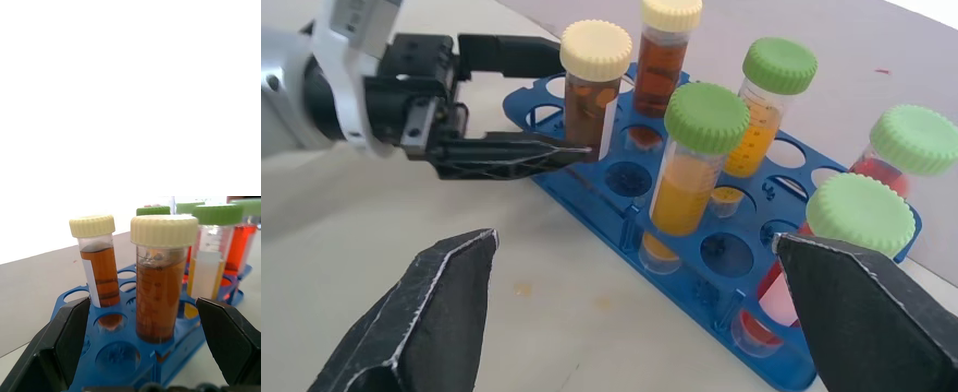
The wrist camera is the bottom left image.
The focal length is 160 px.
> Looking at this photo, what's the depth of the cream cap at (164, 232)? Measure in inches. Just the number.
3.2
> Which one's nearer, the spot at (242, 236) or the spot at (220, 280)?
spot at (220, 280)
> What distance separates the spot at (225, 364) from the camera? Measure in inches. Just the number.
2.9
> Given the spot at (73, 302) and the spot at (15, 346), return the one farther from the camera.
spot at (15, 346)
